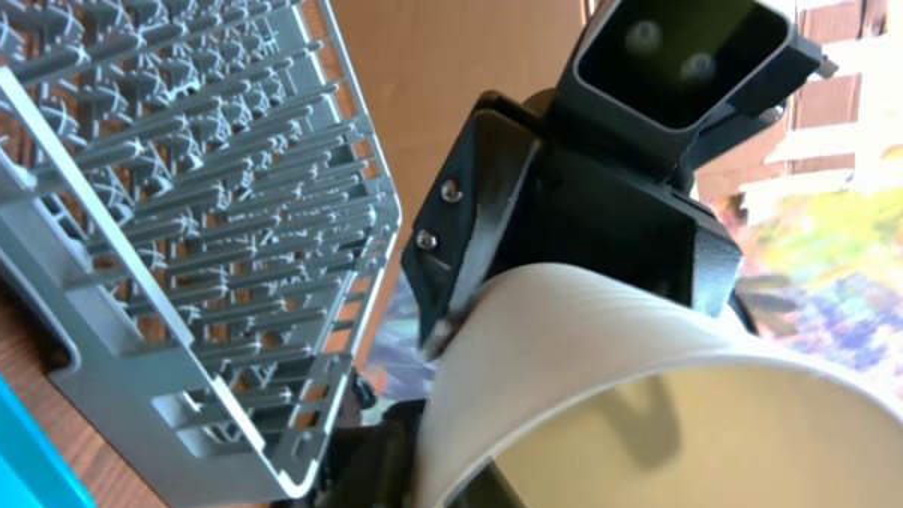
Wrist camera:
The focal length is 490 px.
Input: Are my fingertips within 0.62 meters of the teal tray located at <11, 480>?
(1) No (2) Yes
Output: (2) Yes
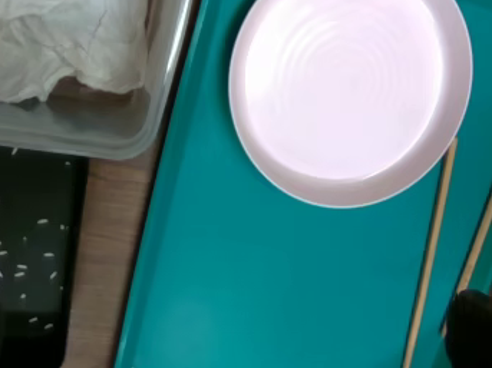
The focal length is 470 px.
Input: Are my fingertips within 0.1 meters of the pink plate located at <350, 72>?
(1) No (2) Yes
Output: (1) No
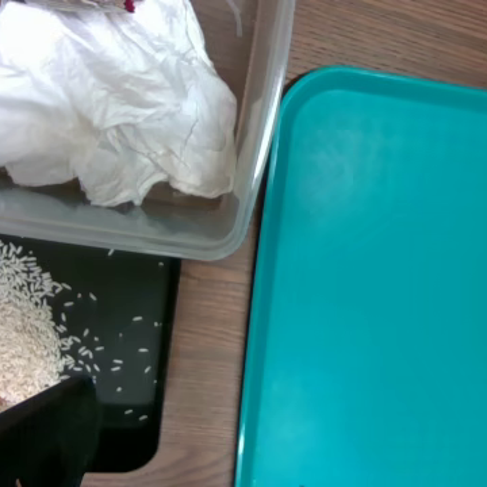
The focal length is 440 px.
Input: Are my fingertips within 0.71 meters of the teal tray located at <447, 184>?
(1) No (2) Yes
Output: (2) Yes
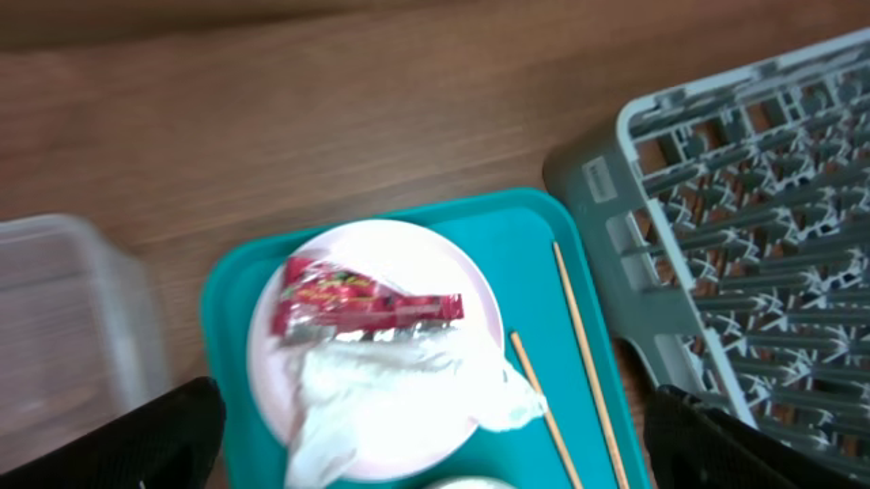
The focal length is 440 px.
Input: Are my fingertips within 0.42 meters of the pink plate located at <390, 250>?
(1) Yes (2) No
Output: (1) Yes
